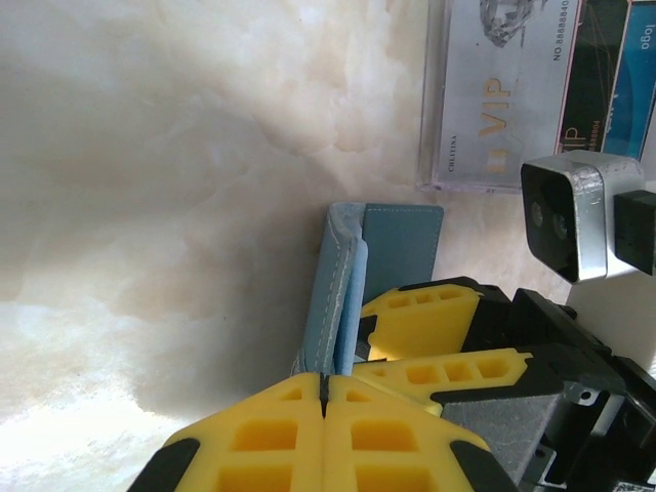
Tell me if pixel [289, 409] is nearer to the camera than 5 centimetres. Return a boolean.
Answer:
false
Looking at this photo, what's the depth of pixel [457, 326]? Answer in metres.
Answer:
0.182 metres
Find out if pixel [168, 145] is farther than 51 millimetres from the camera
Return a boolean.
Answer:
true
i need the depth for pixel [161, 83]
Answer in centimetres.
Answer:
11.6 centimetres
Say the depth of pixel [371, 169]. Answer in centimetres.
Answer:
18.7 centimetres
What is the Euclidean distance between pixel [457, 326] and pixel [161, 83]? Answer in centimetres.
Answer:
15.1 centimetres
